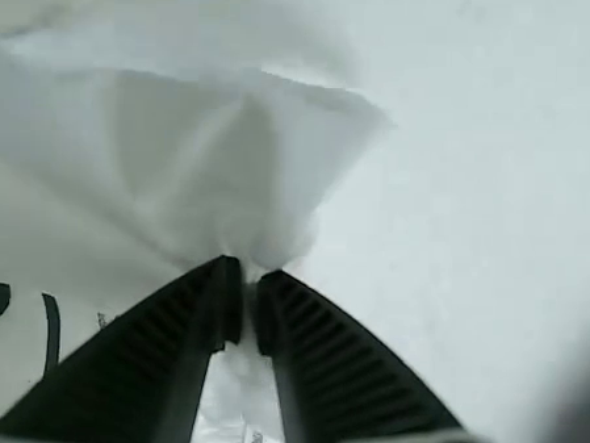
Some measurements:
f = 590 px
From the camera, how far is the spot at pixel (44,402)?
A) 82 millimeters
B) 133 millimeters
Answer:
A)
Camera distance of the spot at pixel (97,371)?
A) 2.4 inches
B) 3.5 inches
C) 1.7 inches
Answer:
B)
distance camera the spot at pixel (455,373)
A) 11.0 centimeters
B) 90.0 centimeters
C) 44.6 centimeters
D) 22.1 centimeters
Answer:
D)
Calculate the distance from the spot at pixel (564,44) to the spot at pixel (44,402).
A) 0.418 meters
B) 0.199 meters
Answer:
B)
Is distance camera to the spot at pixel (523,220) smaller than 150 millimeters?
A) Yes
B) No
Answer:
B)
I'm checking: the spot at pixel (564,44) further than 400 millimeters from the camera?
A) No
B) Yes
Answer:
A)
